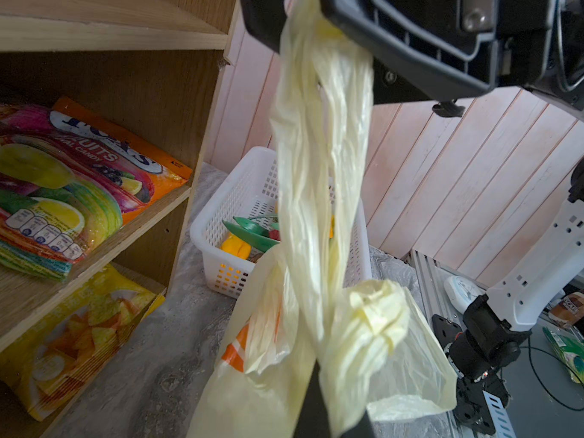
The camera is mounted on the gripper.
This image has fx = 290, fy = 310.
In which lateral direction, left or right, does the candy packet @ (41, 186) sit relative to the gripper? left
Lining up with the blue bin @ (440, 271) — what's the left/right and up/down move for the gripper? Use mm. no blue bin in this image
